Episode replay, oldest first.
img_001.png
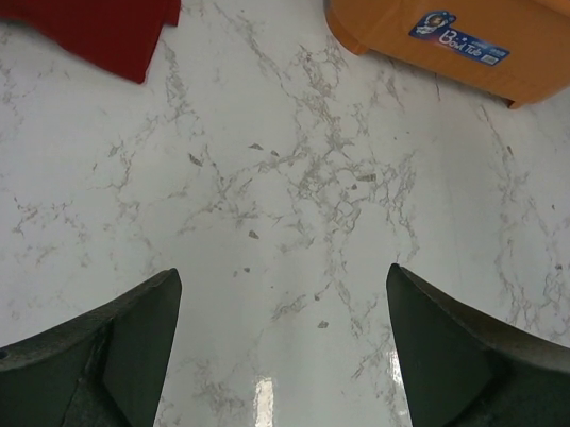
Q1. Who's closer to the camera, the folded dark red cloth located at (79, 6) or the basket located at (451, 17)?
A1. folded dark red cloth

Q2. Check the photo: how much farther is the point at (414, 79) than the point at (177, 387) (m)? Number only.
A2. 0.213

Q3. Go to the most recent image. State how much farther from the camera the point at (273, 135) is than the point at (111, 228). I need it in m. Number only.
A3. 0.086

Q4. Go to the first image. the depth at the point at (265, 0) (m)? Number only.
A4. 0.487

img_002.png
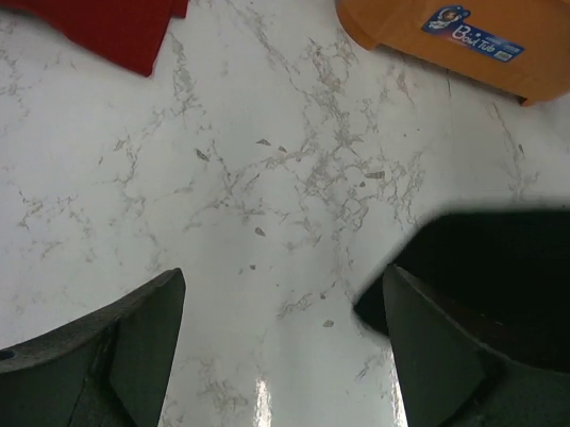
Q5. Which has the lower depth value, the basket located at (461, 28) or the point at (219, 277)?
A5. point at (219, 277)

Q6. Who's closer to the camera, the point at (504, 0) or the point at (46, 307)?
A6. point at (46, 307)

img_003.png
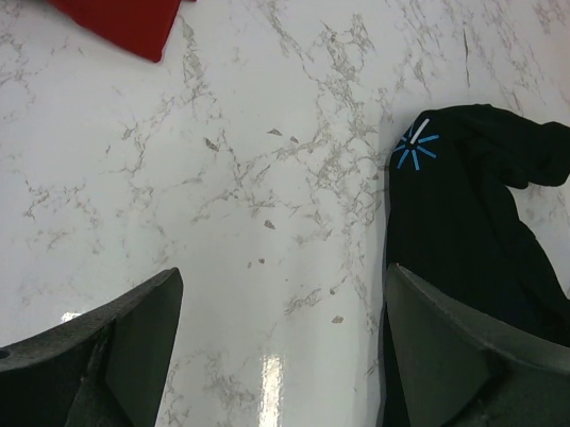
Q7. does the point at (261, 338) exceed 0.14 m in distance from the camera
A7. yes

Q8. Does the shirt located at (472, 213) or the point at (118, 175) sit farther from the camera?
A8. shirt located at (472, 213)

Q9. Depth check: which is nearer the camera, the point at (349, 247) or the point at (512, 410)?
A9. point at (512, 410)

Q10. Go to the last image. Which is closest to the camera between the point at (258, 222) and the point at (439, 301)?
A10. point at (439, 301)

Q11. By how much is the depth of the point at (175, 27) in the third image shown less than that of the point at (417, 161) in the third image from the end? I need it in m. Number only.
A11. 0.093

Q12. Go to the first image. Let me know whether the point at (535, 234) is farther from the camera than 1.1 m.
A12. no

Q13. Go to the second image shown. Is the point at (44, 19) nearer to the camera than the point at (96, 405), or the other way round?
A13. point at (96, 405)

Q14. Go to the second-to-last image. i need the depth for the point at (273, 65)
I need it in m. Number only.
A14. 0.445

